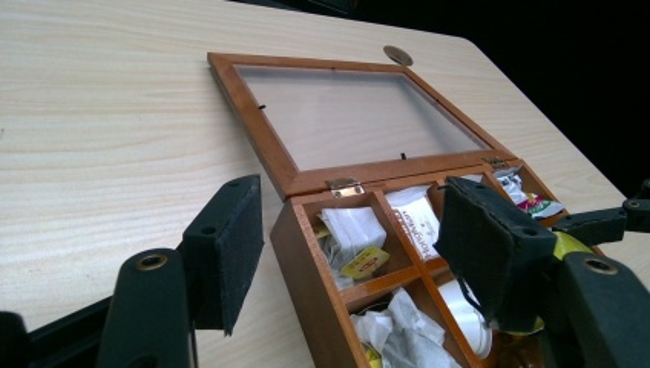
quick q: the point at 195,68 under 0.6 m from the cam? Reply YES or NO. YES
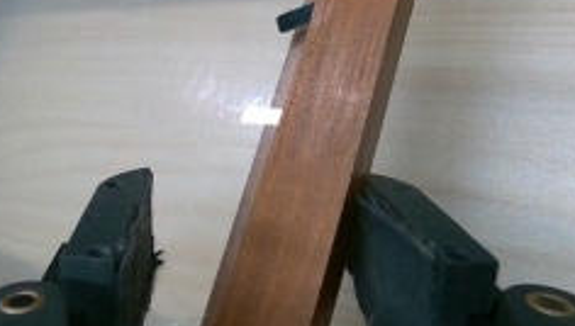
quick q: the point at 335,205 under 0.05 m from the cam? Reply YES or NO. NO
